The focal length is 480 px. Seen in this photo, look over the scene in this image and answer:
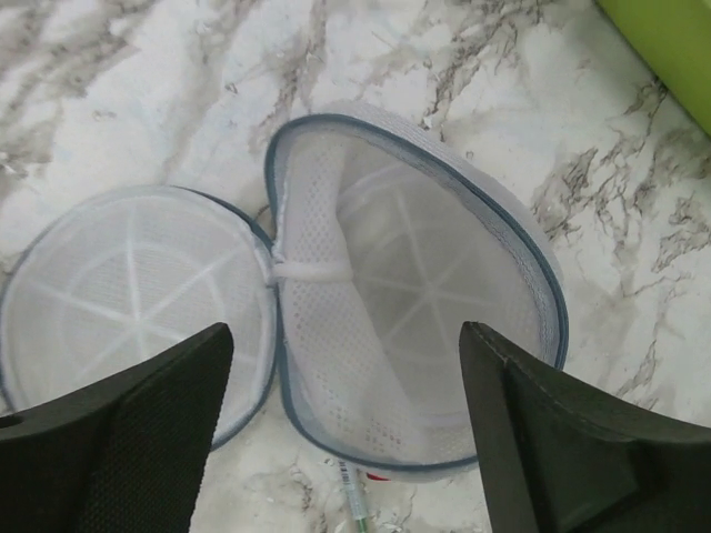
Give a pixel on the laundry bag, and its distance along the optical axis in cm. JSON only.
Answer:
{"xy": [416, 299], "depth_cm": 31.4}

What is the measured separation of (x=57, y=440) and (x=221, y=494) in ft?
0.803

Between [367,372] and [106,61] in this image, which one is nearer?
[367,372]

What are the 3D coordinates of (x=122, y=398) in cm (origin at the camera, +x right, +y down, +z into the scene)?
(-4.2, 2.4, 8.7)

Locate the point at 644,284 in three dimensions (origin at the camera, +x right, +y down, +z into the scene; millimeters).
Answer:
(212, 13, 344)

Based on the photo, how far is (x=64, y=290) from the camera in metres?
0.282

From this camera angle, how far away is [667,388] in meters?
0.336

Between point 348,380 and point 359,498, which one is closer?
point 348,380

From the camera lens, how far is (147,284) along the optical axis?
11.39 inches

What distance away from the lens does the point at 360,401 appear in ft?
0.740

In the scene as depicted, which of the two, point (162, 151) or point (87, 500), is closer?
point (87, 500)

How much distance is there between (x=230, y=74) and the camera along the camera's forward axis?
315 mm

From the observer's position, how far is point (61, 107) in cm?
29.5

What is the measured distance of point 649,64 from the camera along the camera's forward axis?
362mm

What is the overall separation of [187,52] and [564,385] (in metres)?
0.311

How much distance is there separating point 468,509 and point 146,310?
0.772 ft

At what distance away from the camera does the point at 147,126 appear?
0.991 ft

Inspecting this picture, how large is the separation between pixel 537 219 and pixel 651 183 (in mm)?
102
